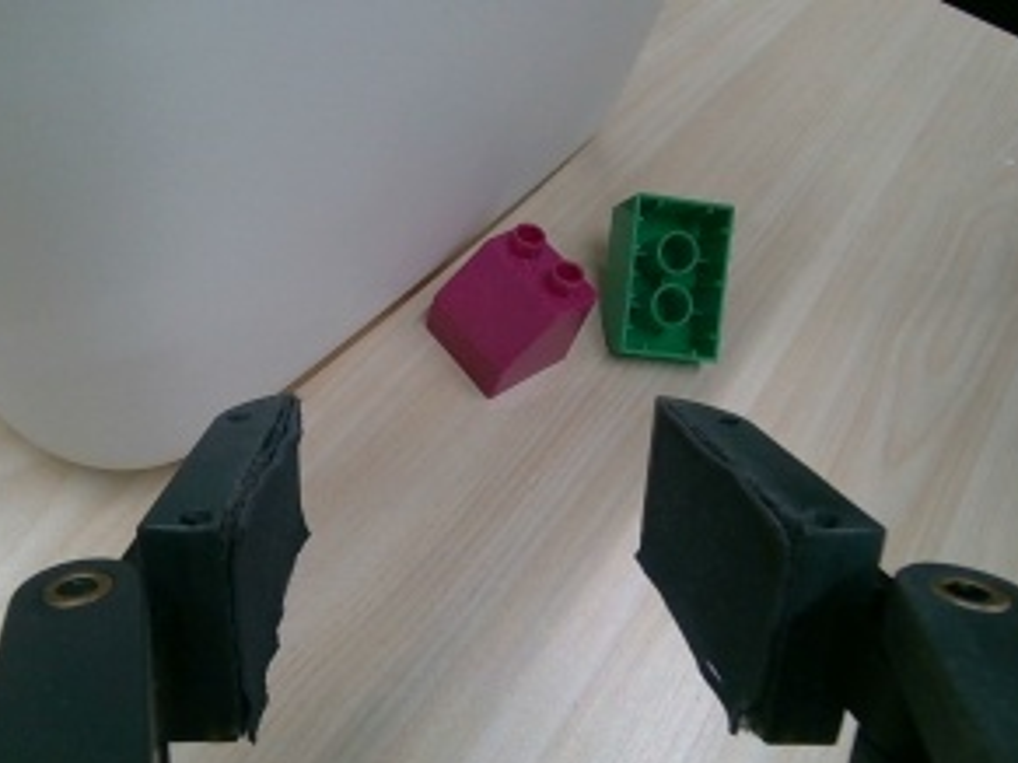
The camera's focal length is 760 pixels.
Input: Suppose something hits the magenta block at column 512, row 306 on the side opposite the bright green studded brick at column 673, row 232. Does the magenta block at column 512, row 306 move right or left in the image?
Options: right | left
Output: right
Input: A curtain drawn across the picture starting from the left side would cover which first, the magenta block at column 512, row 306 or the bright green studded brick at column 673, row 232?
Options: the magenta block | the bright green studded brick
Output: the magenta block
